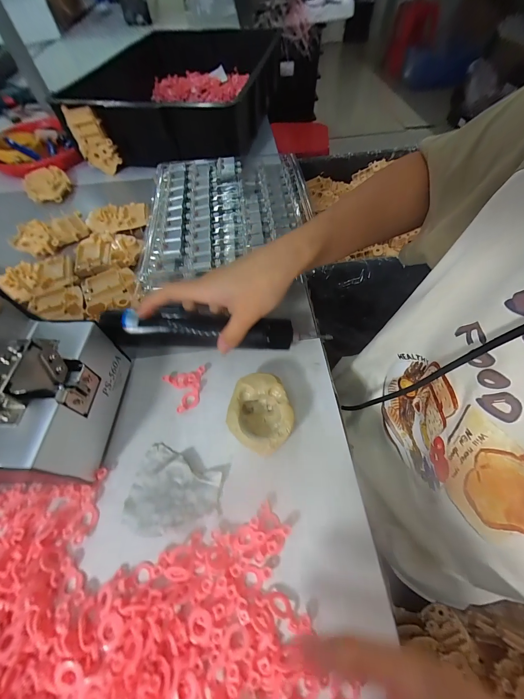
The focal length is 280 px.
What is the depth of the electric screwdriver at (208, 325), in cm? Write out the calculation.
Edges: (98, 324), (293, 329)
Actual size across the line of sight ≈ 20.3 cm
Size in pixels = √((293 − 98)² + (329 − 324)²) = 195 px
Distance = focal length × actual size / size in pixels = 280 × 20.3 / 195 = 29.1 cm
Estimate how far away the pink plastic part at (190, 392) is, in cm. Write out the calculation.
Edges: (164, 381), (205, 365)
Actual size across the line of sight ≈ 4.6 cm
Size in pixels = √((205 − 164)² + (381 − 365)²) = 44 px
Distance = focal length × actual size / size in pixels = 280 × 4.6 / 44 = 29.3 cm
